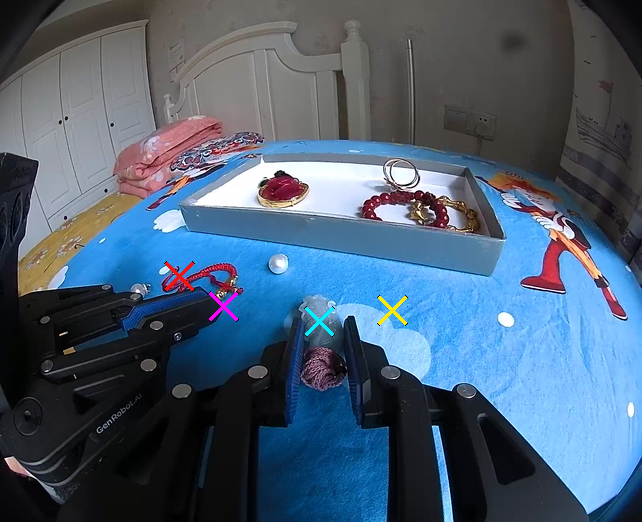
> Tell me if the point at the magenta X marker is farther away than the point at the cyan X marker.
Yep.
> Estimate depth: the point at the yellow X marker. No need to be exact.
Around 141 millimeters.
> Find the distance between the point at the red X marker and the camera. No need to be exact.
Around 182 millimeters.
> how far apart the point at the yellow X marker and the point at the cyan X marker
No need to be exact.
Around 47 millimeters.
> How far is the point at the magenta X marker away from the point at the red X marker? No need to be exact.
Around 63 millimeters.
